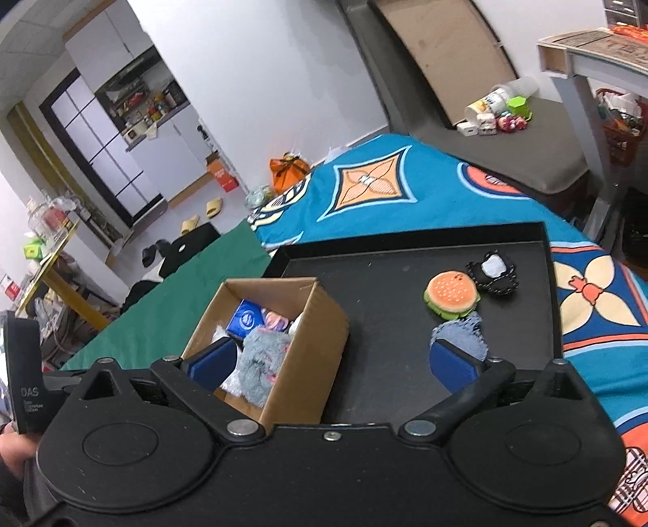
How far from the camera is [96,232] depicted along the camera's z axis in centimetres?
243.3

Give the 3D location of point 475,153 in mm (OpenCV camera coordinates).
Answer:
(303, -245, 562)

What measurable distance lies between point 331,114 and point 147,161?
1807 millimetres

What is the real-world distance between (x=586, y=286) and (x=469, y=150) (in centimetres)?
42.4

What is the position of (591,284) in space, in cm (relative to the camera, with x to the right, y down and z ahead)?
(30.1, 1.9, 25.6)

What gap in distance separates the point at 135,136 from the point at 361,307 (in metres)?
2.742

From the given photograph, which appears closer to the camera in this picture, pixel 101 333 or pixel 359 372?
pixel 359 372

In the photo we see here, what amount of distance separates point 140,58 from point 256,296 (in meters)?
2.819

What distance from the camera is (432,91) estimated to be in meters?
0.638

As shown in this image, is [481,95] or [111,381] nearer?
[111,381]

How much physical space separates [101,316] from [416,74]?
1549 mm

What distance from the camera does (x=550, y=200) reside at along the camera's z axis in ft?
1.302

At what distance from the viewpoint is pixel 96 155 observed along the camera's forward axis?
7.537 ft

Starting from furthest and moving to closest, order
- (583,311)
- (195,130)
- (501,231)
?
1. (195,130)
2. (501,231)
3. (583,311)

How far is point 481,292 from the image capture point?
0.325m

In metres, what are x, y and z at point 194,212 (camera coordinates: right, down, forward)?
(-1.107, -0.445, 2.201)

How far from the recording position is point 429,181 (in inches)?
19.84

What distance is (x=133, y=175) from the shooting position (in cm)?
260.4

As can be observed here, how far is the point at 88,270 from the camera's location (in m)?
1.416

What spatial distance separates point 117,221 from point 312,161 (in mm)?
2509

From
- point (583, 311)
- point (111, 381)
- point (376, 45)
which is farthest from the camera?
point (376, 45)

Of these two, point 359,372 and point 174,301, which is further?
point 174,301

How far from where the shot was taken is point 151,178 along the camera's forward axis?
7.678ft
